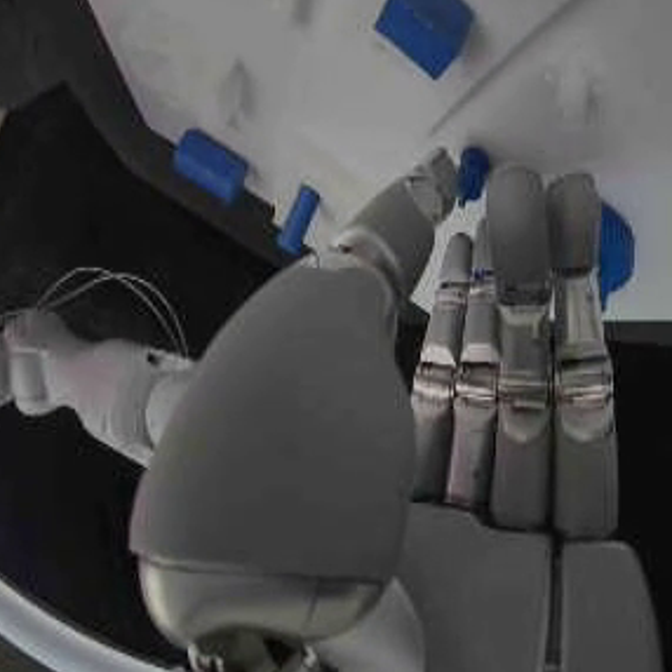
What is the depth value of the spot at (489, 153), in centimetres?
11.4
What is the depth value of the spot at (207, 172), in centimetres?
24.0
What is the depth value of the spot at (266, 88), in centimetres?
15.3
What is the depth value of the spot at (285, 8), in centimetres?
9.4
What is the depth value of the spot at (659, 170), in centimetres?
6.7
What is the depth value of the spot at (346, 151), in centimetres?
16.9
